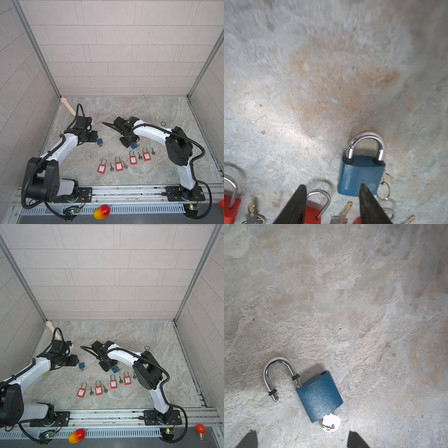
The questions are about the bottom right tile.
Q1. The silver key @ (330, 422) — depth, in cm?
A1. 16.7 cm

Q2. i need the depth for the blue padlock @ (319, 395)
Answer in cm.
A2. 15.6 cm

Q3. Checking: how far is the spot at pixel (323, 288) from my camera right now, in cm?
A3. 17.8 cm

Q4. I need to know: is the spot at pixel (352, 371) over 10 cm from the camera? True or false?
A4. true

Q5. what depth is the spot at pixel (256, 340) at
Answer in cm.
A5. 14.7 cm

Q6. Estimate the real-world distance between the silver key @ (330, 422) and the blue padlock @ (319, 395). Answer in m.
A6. 0.033 m

